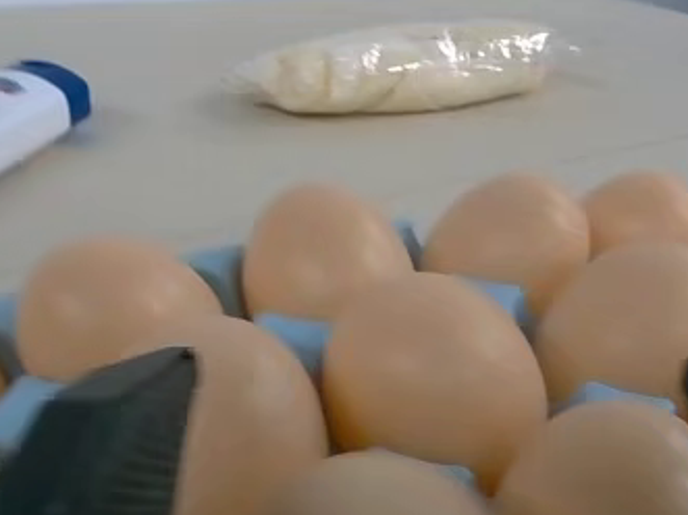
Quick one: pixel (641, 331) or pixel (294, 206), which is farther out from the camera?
Pixel (294, 206)
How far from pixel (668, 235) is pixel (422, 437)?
Around 4.0 inches
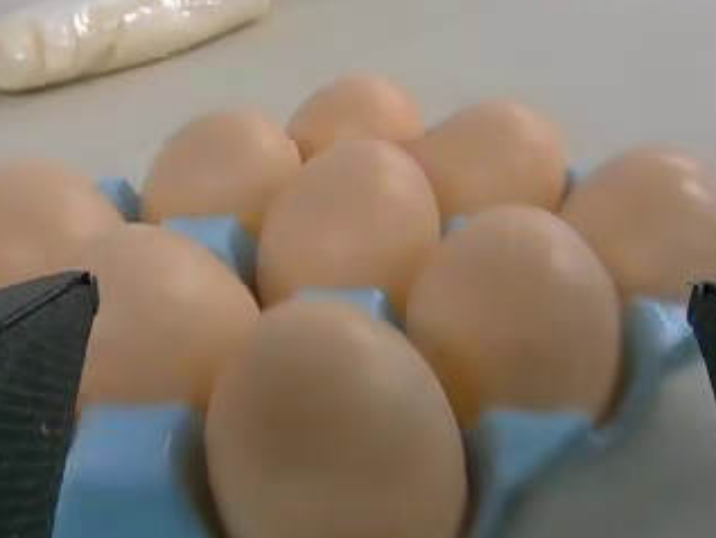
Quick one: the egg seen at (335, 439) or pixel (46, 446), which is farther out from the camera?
The egg seen at (335, 439)
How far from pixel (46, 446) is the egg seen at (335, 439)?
Around 2.2 inches
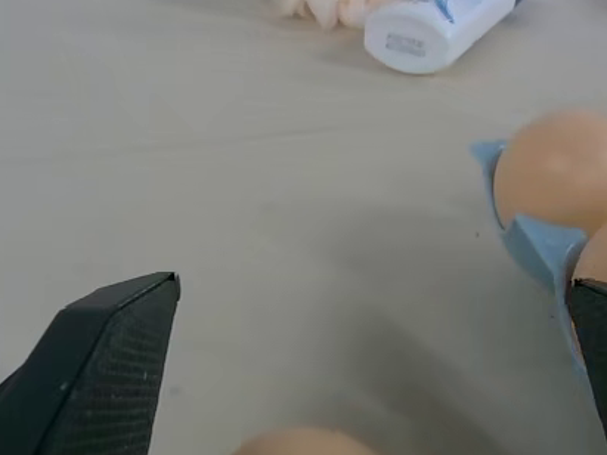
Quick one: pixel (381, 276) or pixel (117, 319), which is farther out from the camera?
Pixel (381, 276)
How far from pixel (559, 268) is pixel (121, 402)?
Around 3.9 inches
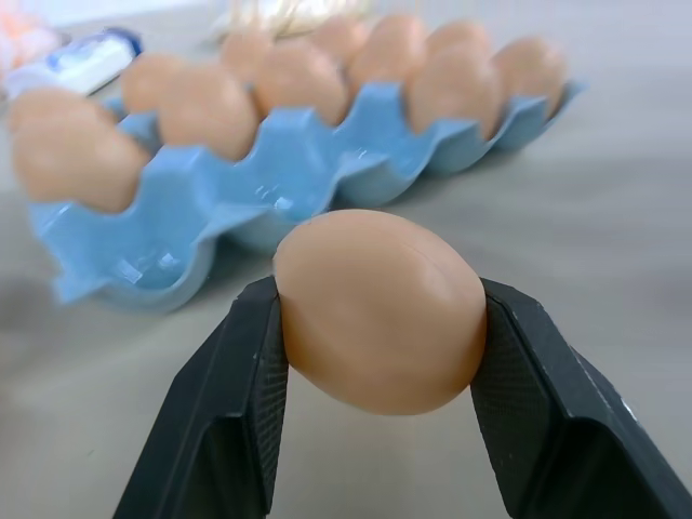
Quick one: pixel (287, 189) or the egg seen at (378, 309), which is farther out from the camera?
Pixel (287, 189)
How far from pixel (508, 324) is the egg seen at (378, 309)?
Around 0.9 inches
